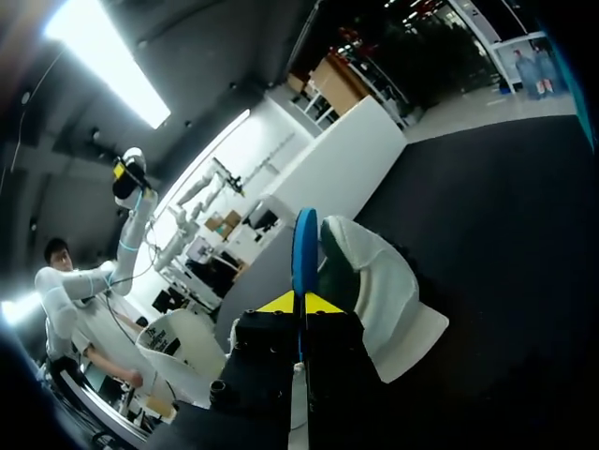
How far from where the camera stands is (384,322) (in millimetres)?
100

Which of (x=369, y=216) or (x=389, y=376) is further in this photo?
(x=369, y=216)

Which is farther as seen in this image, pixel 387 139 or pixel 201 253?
pixel 201 253

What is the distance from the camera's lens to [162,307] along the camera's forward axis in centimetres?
381.9

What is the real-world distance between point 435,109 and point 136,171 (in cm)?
359.4

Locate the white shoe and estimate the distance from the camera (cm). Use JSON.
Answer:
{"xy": [374, 282], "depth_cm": 10.3}

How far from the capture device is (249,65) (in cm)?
362.7

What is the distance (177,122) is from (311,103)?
10.207 feet

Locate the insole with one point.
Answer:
(304, 246)

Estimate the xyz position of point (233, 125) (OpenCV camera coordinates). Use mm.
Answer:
(-1661, -2356, 4276)

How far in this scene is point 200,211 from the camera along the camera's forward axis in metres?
2.179

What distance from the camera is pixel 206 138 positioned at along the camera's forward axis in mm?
4308

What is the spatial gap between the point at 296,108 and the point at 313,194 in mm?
5230

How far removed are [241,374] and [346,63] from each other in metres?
3.501

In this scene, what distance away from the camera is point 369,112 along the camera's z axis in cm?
34.6

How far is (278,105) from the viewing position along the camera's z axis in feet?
14.970

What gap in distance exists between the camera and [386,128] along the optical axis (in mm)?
364

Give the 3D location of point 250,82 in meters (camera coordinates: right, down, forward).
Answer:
(-1.378, -3.747, 4.316)
